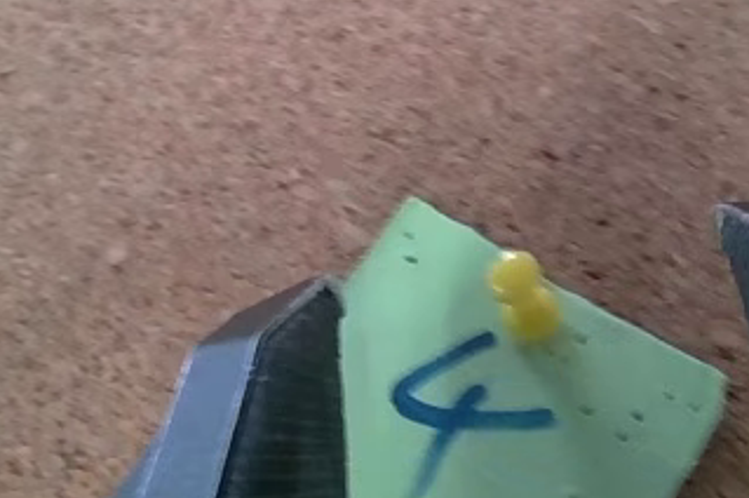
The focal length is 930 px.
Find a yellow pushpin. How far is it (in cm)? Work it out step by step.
Pixel: (517, 294)
Edge pixels: (510, 251), (541, 342)
Apparent size = sqrt((541 - 510)^2 + (342 - 251)^2) = 96 px
Real size ≈ 1.4 cm
Depth = focal length * real size / apparent size = 930 * 1.4 / 96 = 13.6 cm
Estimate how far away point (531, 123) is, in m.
0.150
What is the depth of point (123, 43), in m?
0.164
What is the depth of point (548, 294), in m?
0.130
